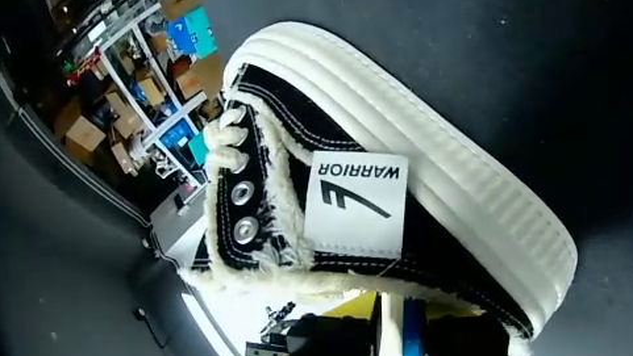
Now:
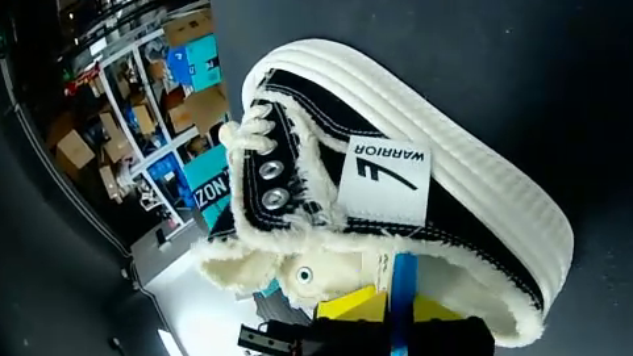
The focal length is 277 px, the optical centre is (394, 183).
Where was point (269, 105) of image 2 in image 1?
[242, 108]
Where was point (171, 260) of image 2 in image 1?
[190, 223]
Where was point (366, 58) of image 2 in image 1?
[344, 44]
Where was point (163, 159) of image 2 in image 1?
[175, 126]
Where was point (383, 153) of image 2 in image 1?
[351, 171]
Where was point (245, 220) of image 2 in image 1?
[218, 255]
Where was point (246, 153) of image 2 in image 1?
[220, 171]
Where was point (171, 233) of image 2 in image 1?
[189, 196]
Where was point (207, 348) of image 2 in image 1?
[229, 308]
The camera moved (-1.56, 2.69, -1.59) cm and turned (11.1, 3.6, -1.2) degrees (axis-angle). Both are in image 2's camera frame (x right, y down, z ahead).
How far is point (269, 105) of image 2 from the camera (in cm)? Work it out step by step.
Match in image 1: (242, 108)
Lens distortion: too large to triangulate
Estimated depth ≈ 14.5 cm
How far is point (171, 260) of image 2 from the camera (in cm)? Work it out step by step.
Match in image 1: (190, 223)
Lens distortion: too large to triangulate
Estimated depth ≈ 275.6 cm
